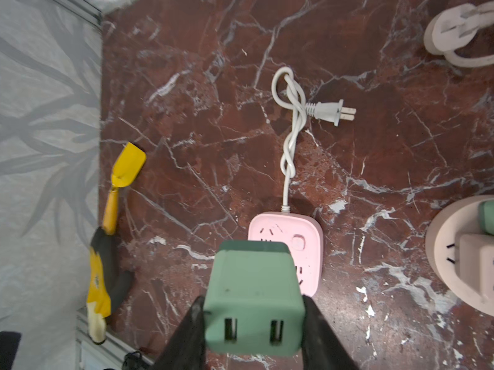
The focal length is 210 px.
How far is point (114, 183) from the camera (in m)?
0.437
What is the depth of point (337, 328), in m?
0.270
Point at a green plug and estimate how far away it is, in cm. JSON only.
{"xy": [253, 309], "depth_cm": 8.0}
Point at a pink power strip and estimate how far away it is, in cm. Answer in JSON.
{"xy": [294, 229], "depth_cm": 26.4}
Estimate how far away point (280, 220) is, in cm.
27.2
